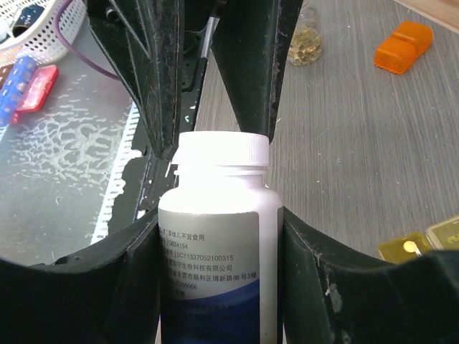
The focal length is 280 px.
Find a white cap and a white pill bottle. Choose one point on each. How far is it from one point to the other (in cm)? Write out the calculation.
White cap: pixel (214, 148), depth ≈ 9.6 cm
White pill bottle: pixel (220, 218), depth ≈ 9.1 cm
Difference in the image plane ≈ 2.3 cm
Depth difference = 9.6 - 9.1 = 0.5 cm
Total distance = sqrt(difference in the image plane^2 + depth difference^2) = sqrt(2.3^2 + 0.5^2) = 2.4 cm
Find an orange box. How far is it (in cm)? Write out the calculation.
Pixel: (396, 55)
Edge pixels: (377, 48), (413, 62)
Span in pixels = sqrt((413 - 377)^2 + (62 - 48)^2) = 39 px
True span ≈ 4.4 cm
Distance from the camera = focal length * true span / span in pixels = 280 * 4.4 / 39 = 31.6 cm
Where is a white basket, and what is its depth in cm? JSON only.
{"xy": [39, 43], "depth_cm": 58.9}
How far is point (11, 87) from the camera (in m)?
0.583
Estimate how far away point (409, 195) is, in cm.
27.6
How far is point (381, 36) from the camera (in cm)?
36.6
